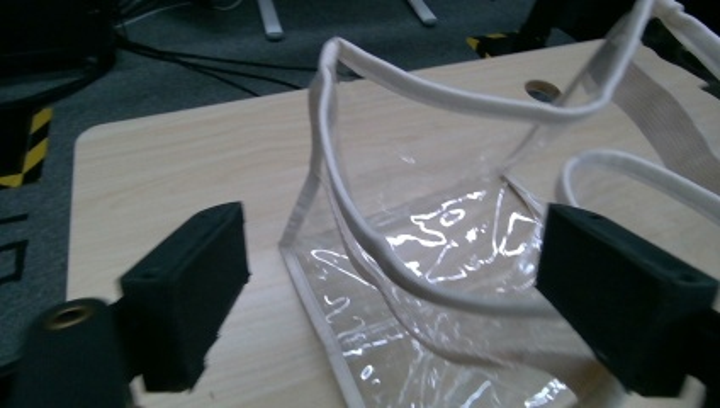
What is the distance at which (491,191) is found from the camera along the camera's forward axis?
0.380 meters

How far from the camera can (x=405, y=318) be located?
29.5cm

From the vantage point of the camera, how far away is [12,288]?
904 mm

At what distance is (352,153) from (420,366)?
218mm

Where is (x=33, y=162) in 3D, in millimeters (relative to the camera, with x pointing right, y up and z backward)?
(-1002, 129, -1120)

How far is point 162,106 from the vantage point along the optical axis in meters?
1.320

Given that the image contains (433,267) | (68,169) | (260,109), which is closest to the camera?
(433,267)

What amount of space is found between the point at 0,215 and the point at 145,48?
0.831 meters

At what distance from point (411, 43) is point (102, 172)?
1.609 meters

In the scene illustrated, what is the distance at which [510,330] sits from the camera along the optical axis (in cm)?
29.6

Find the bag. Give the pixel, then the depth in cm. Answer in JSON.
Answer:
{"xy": [425, 237], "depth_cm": 33.9}

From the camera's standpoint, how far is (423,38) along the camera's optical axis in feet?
5.724

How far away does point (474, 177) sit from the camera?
38.9 cm

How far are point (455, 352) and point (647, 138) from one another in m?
0.384

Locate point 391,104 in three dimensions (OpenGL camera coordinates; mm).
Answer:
(38, 121, -449)

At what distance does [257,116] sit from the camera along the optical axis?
41.8cm

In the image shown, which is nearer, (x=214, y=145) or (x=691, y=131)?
(x=214, y=145)

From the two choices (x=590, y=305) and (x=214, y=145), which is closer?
(x=590, y=305)
